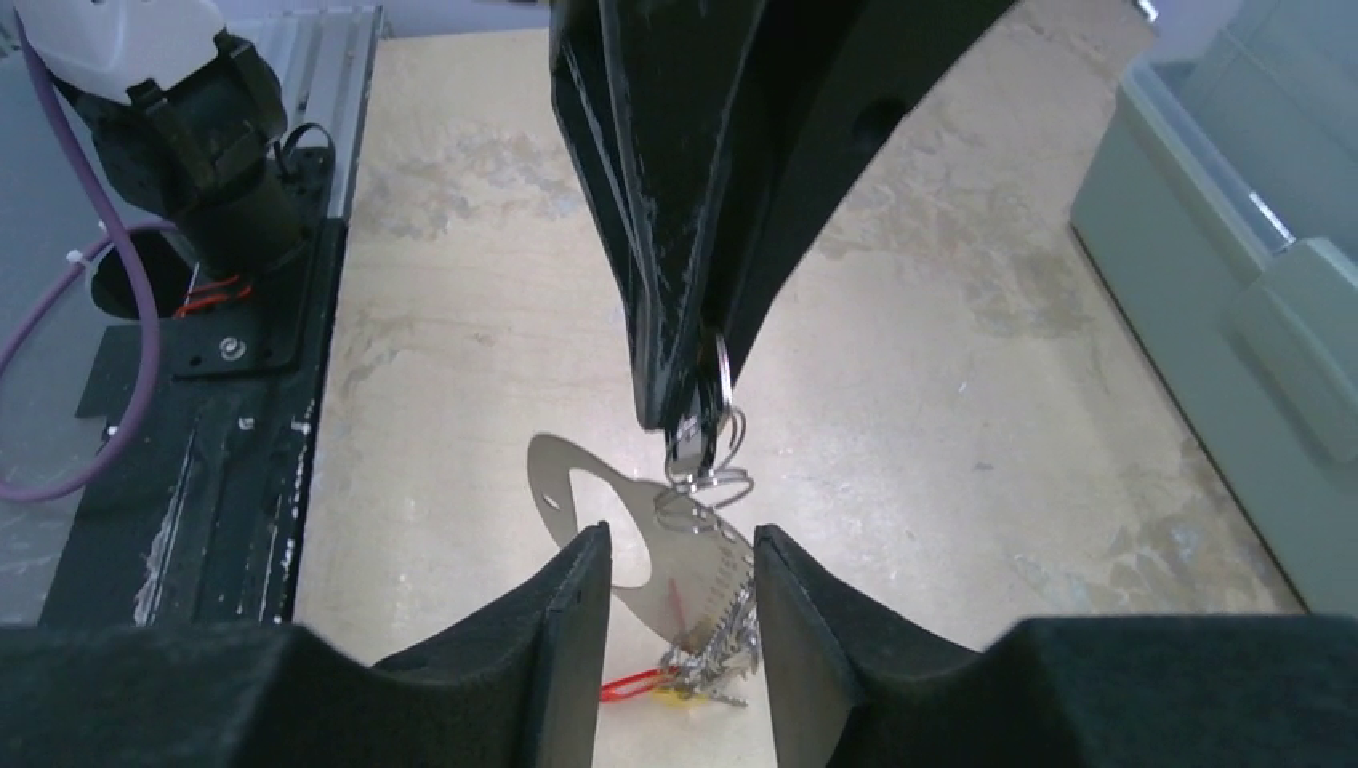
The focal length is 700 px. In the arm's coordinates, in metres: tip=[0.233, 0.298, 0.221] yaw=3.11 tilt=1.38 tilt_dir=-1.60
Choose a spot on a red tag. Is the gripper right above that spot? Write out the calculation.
Red tag: pixel (628, 687)
Where the gripper would land: (671, 684)
Error right in the image ≈ -0.020 m
Error up in the image ≈ 0.000 m
Image right, in the arm's axes = (cos(yaw), sin(yaw)) = (cos(3.11), sin(3.11)) = (-1.000, 0.032)
Image up, in the arm's axes = (-sin(yaw), cos(yaw)) = (-0.032, -1.000)
Move = error right × image right + error up × image up = -0.020 × (-1.000, 0.032) + 0.000 × (-0.032, -1.000) = (0.020, -0.001) m
Goal = tip + move = (0.233, 0.298) + (0.020, -0.001) = (0.253, 0.297) m
Distance to move = √(0.020² + (-0.001)²) = 0.02002 m
Lined up (within 0.02 m)? 0.02002 ≥ 0.02, so no
